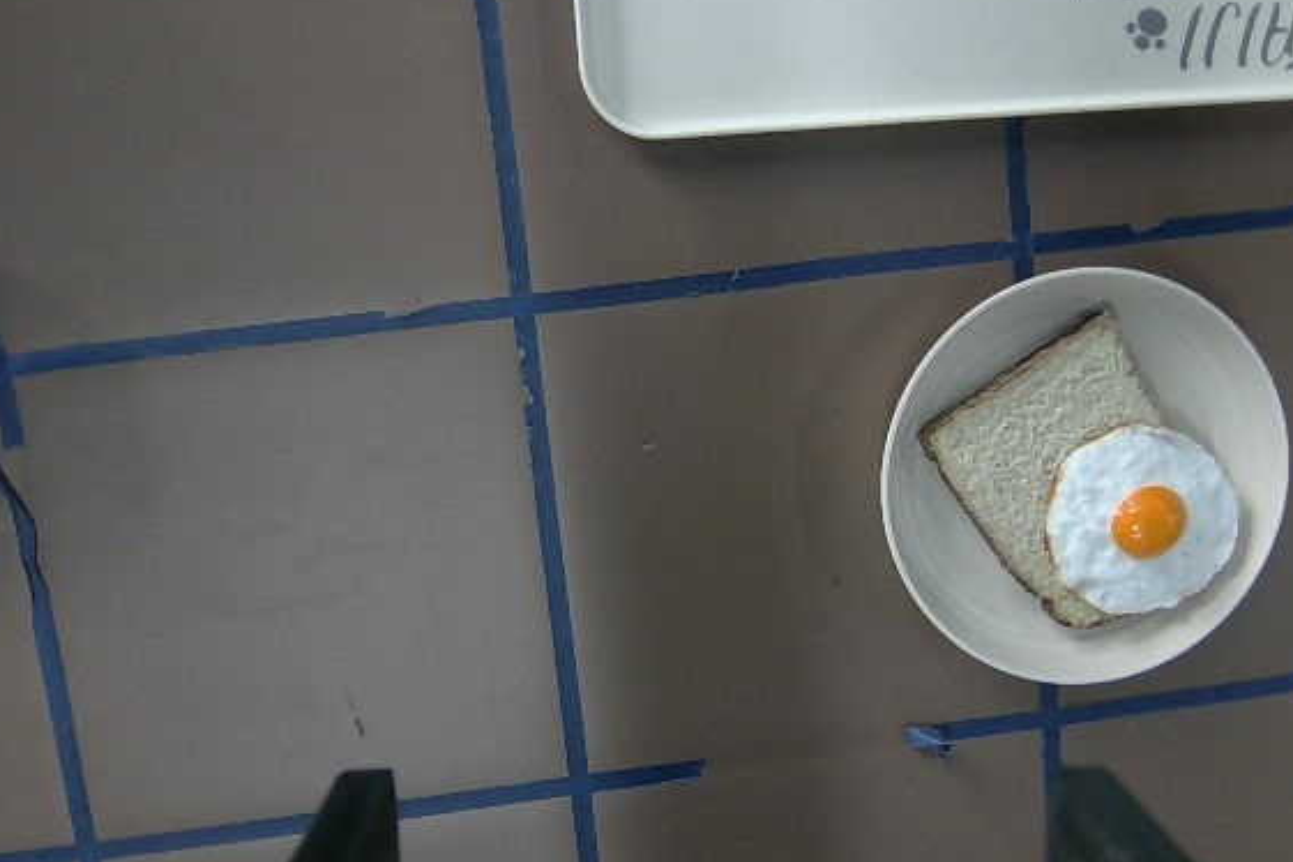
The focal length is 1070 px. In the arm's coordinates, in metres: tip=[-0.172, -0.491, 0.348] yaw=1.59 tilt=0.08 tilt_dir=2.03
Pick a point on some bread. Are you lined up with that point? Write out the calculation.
Bread: pixel (1001, 443)
Spot straight below the gripper: (608, 475)
Offset right in the picture: about 0.185 m
Offset up in the picture: about 0.012 m
Picture right, in the arm's axes = (cos(yaw), sin(yaw)) = (cos(1.59), sin(1.59)) = (-0.019, 1.000)
Picture up, in the arm's axes = (-sin(yaw), cos(yaw)) = (-1.000, -0.019)
Move = offset right * picture right + offset up * picture up = 0.185 * (-0.019, 1.000) + 0.012 * (-1.000, -0.019) = (-0.016, 0.185) m
New position = tip + move = (-0.172, -0.491) + (-0.016, 0.185) = (-0.188, -0.306) m
Length of the move = sqrt((-0.016)^2 + 0.185^2) = 0.186 m
Lined up (within 0.02 m)? 0.186 >= 0.02, so no
